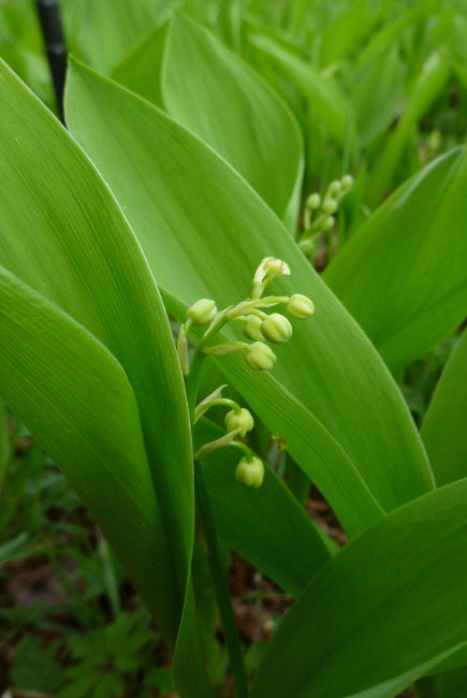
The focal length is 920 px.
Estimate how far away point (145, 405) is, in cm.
19.2
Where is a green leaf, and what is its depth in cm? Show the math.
Pixel: (221, 265)
Opposite edges: (76, 66), (402, 500)
Size in the image = √((402 − 76)² + (500 − 66)²) = 543 px
Actual size ≈ 13.5 cm
Depth = focal length × actual size / size in the image = 920 × 13.5 / 543 = 22.9 cm
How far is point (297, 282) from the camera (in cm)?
22.8
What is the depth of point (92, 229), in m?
0.183
